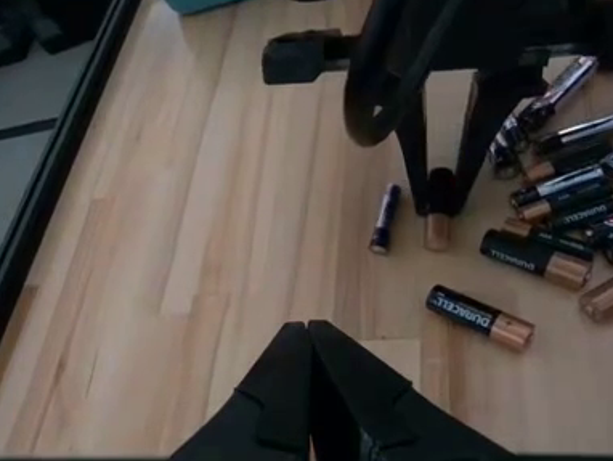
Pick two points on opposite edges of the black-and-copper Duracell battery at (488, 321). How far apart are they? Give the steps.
True size ≈ 4.9 cm
Edges: (429, 293), (530, 341)
Size in the image = √((530 - 429)² + (341 - 293)²) = 112 px
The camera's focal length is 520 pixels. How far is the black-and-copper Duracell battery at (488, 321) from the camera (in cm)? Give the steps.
Distance from the camera = focal length × true size / size in the image = 520 × 4.9 / 112 = 22.8 cm
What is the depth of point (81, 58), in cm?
233.9
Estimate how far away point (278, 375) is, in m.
0.079
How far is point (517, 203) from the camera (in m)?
0.270
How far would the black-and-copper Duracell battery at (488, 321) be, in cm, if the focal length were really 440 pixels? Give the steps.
Distance from the camera = focal length × true size / size in the image = 440 × 4.9 / 112 = 19.2 cm
